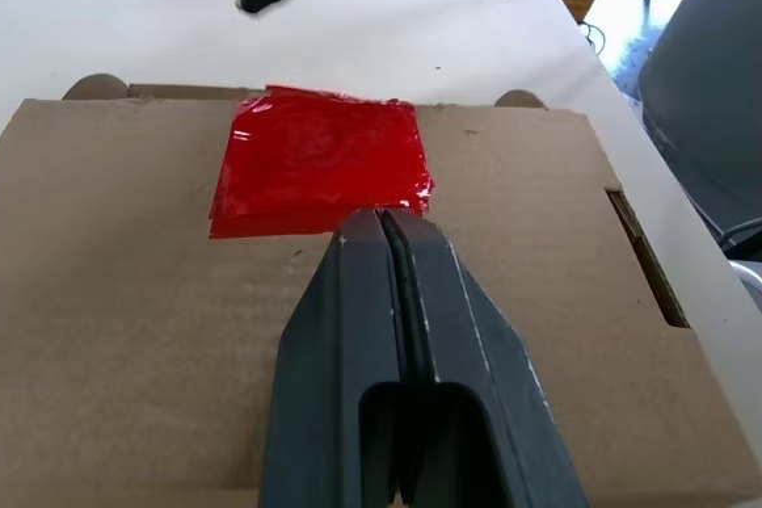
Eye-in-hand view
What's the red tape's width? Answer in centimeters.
4.6 centimeters
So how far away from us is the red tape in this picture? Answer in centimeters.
12.0 centimeters
